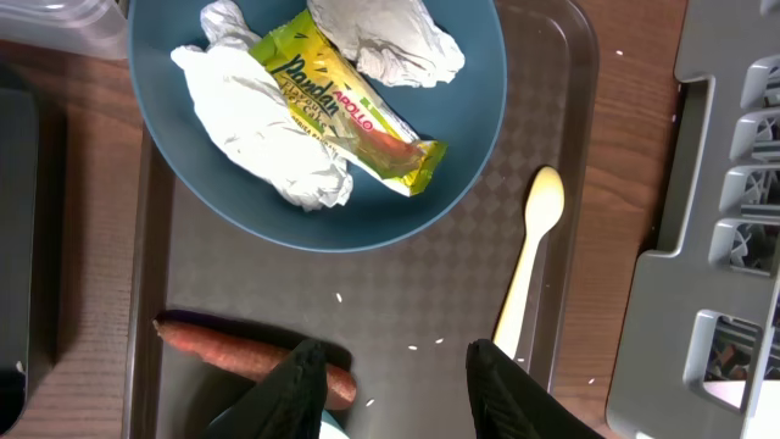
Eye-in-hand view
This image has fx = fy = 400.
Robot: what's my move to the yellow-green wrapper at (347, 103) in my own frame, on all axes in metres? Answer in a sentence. I'd say 0.028 m left, 0.029 m up and 0.184 m forward.
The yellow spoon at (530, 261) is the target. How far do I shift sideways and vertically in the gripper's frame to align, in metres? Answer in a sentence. The sideways and vertical offset from the gripper's axis to the yellow spoon at (530, 261) is 0.109 m right and 0.094 m down.
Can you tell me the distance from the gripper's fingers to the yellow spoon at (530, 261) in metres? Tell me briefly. 0.242 m from the fingertips.
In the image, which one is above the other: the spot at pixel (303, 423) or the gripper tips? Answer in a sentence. In the image, the gripper tips are above the spot at pixel (303, 423).
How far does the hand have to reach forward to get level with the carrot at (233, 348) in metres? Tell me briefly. About 0.109 m.
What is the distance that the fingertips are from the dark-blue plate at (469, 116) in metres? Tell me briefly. Around 0.196 m to the dark-blue plate at (469, 116).
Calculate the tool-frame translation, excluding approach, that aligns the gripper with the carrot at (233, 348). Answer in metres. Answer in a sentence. To line the gripper up with the carrot at (233, 348) in its own frame, it should move 0.096 m left and 0.102 m down.
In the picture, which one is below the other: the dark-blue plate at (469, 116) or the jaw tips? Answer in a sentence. The jaw tips appear below the dark-blue plate at (469, 116) in the picture.
